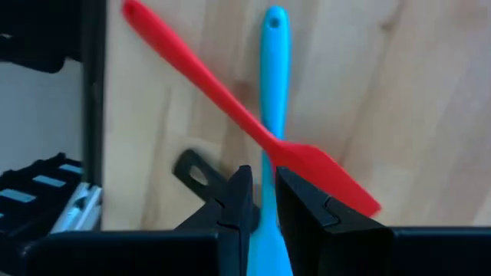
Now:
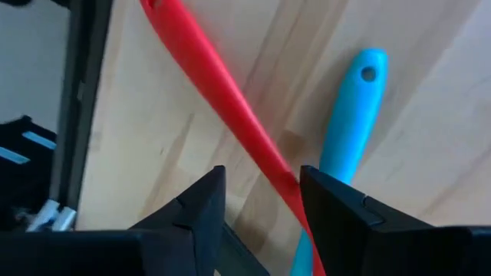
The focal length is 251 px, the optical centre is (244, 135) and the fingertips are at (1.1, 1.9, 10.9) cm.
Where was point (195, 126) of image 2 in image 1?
[175, 93]
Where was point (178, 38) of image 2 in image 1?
[152, 34]
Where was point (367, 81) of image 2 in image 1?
[275, 27]
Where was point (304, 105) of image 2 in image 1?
[243, 57]
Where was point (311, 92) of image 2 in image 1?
[246, 44]
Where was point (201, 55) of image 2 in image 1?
[171, 44]
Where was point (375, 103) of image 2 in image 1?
[286, 43]
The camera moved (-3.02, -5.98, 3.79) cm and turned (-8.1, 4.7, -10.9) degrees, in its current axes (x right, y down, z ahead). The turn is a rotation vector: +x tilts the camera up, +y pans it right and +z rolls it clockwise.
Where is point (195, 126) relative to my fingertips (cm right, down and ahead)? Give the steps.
In image 1: (175, 93)
Lens distortion: small
With the camera's turn undone = (175, 93) rotated by (8.1, -4.7, 10.9) degrees = (163, 39)
Parallax in y = 39 − 126 = -87 px
Pixels from centre = 39 − 135 = -96 px
Depth = (focal length × move down − pixels from centre × move ahead) / parallax = (251 × (-5.98) − (-96) × 3.79) / (-87) = (-1500.98 − (-363.84)) / (-87) = -1137.14 / (-87) = 13.1 cm
Right of the camera = (x − centre x) × depth / focal length = (195 − 244) × 13.1 / 251 = -2.6 cm
Down from the camera = (y − centre y) × depth / focal length = (126 − 135) × 13.1 / 251 = -0.5 cm
Offset = (right, down, depth) − fingertips = (-2.6, -0.5, 13.1) − (1.1, 1.9, 10.9) = (-3.7, -2.4, 2.2) cm
Would the fingertips close on that exact spot? no
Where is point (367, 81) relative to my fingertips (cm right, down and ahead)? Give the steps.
In image 1: (275, 27)
Lens distortion: small
With the camera's turn undone = (275, 27) rotated by (8.1, -4.7, 10.9) degrees = (280, -10)
Parallax in y = -10 − 81 = -91 px
Pixels from centre = -10 − 135 = -145 px
Depth = (focal length × move down − pixels from centre × move ahead) / parallax = (251 × (-5.98) − (-145) × 3.79) / (-91) = (-1500.98 − (-549.55)) / (-91) = -951.43 / (-91) = 10.5 cm
Right of the camera = (x − centre x) × depth / focal length = (367 − 244) × 10.5 / 251 = 5.1 cm
Down from the camera = (y − centre y) × depth / focal length = (81 − 135) × 10.5 / 251 = -2.3 cm
Offset = (right, down, depth) − fingertips = (5.1, -2.3, 10.5) − (1.1, 1.9, 10.9) = (4.0, -4.2, -0.4) cm
Would the fingertips close on that exact spot? no
